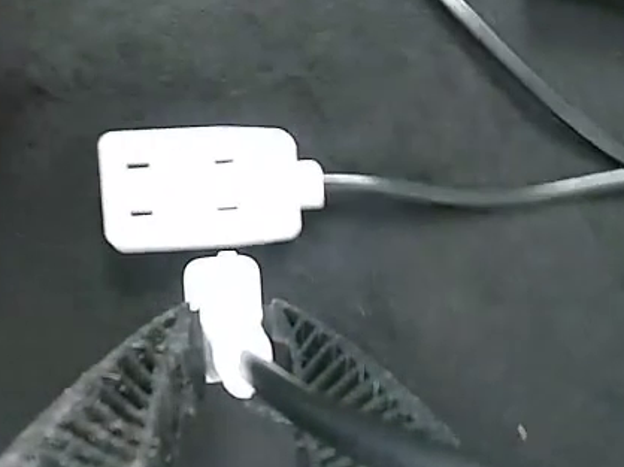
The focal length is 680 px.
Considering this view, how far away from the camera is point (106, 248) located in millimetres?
186

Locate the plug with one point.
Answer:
(224, 309)

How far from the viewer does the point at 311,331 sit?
0.127 metres

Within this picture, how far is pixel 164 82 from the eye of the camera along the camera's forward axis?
19.2 cm

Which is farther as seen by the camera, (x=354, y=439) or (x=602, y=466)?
(x=602, y=466)

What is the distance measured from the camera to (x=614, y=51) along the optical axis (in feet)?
0.701

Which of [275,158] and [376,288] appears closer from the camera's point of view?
[275,158]

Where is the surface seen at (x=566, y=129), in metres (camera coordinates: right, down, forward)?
(0.077, -0.032, 0.209)

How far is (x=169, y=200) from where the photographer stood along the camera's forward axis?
0.554ft

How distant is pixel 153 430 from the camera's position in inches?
3.78

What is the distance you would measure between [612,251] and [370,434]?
5.68 inches

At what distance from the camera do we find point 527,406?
0.657 feet

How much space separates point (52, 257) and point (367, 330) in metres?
0.090

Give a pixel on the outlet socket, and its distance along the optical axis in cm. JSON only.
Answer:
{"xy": [202, 190], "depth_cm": 17.0}

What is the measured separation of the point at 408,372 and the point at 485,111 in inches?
3.18

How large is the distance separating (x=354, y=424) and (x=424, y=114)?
12.8 centimetres

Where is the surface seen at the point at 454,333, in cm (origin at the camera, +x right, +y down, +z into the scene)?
(4.1, 2.9, 19.9)

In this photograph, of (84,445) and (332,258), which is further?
(332,258)

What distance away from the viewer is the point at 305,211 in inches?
7.69

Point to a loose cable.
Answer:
[512,66]
